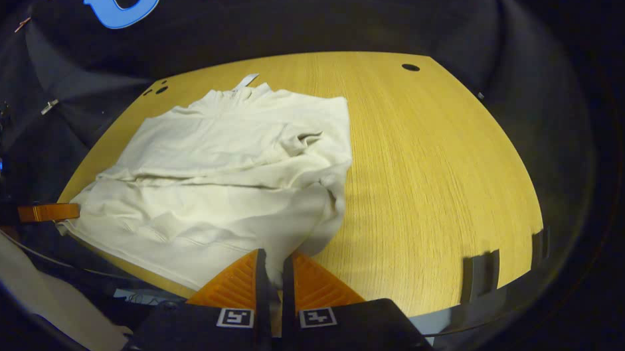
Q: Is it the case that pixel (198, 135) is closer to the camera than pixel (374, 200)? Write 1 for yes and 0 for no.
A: 0
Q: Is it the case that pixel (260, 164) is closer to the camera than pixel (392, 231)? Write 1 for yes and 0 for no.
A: 0
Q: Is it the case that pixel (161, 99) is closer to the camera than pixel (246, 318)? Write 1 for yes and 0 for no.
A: 0
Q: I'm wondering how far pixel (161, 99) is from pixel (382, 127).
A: About 66.6 centimetres.
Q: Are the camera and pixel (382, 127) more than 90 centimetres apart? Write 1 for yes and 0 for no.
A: 0
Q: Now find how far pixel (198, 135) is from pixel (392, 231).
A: About 38.4 centimetres.
